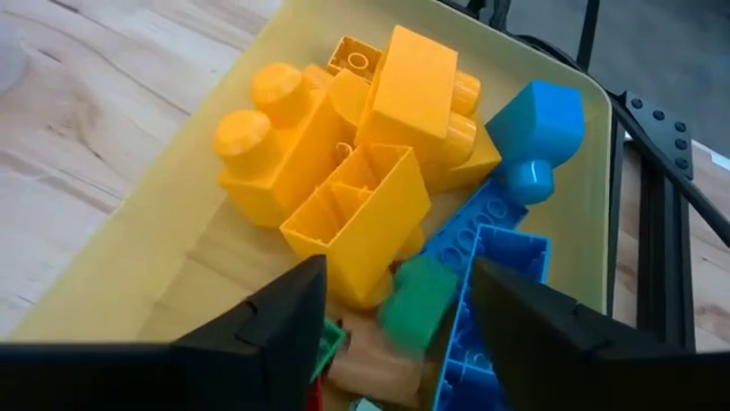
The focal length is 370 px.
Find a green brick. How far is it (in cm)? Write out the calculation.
Location: (411, 301)
Edge pixels: (394, 350), (436, 258)
Apparent span = √((436 − 394)² + (350 − 258)²) = 101 px
Real span ≈ 4.6 cm
Depth = focal length × real span ÷ apparent span = 370 × 4.6 ÷ 101 = 16.9 cm
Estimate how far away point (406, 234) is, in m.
0.17
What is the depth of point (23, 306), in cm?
15.9
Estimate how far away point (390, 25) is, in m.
0.23
